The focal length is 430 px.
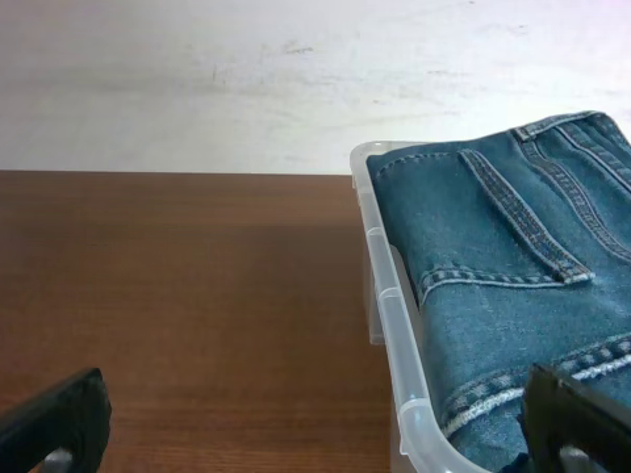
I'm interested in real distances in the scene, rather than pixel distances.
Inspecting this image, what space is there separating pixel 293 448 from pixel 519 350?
0.528 ft

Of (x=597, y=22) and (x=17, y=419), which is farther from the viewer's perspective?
(x=597, y=22)

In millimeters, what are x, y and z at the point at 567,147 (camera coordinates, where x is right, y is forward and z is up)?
(174, 291, 61)

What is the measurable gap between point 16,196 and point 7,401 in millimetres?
366

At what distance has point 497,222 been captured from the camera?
0.798 ft

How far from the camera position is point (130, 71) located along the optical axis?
55.9cm

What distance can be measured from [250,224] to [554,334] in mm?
379

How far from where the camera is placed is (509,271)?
210mm

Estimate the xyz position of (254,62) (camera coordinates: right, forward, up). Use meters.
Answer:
(-0.079, 0.550, 0.224)

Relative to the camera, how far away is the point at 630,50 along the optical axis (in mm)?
531

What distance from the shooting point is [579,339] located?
0.169 metres

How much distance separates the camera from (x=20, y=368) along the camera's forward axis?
31.7 centimetres

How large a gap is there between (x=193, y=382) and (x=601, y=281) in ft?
0.856

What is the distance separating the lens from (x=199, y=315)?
367 millimetres

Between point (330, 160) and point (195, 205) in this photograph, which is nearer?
point (195, 205)

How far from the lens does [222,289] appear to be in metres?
0.397

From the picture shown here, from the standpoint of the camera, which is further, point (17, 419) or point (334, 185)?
point (334, 185)
